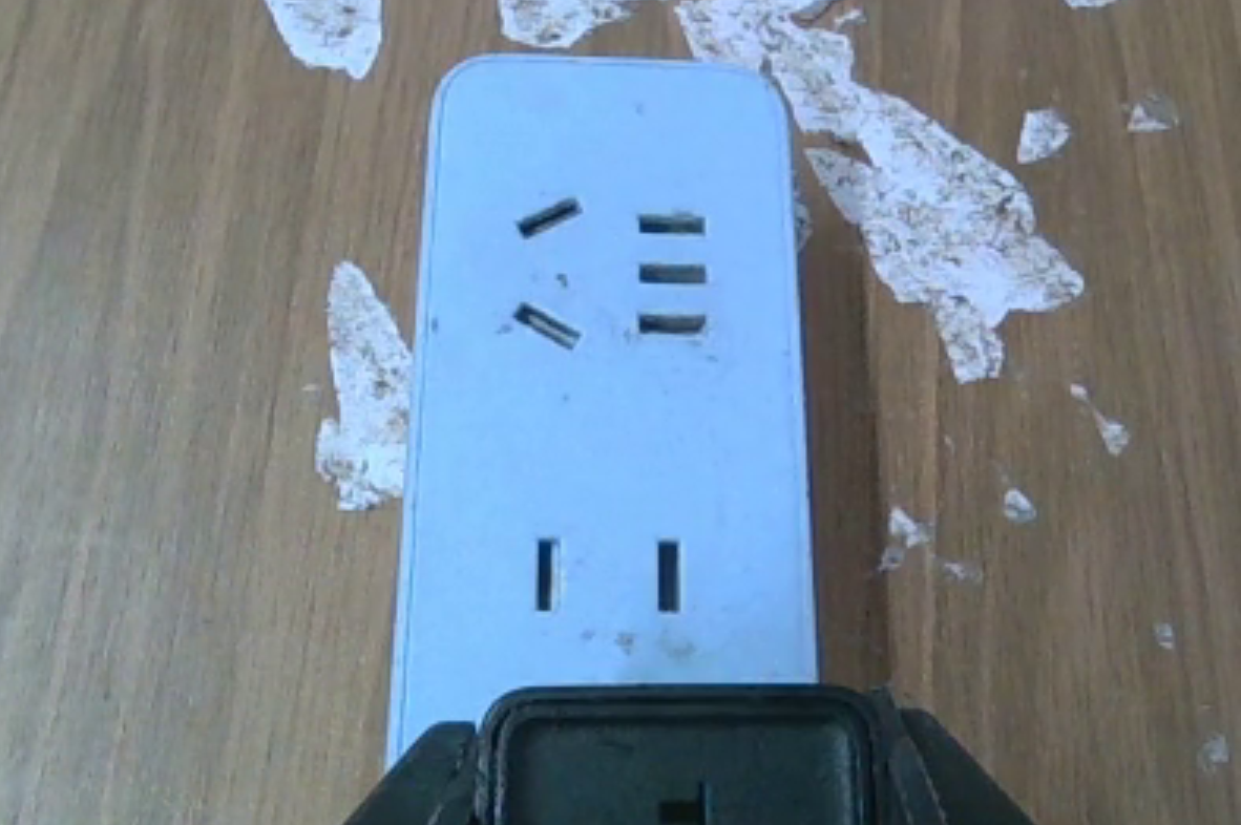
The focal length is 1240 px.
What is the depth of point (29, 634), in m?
0.15
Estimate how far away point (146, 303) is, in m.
0.16
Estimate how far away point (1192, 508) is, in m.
0.17
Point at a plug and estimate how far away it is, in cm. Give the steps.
Position in the image: (609, 404)
Opposite edges: (411, 409), (804, 409)
Size in pixels = 804 - 411 = 393 px
Real size ≈ 4.3 cm
Depth = focal length × real size / size in pixels = 1240 × 4.3 / 393 = 13.6 cm
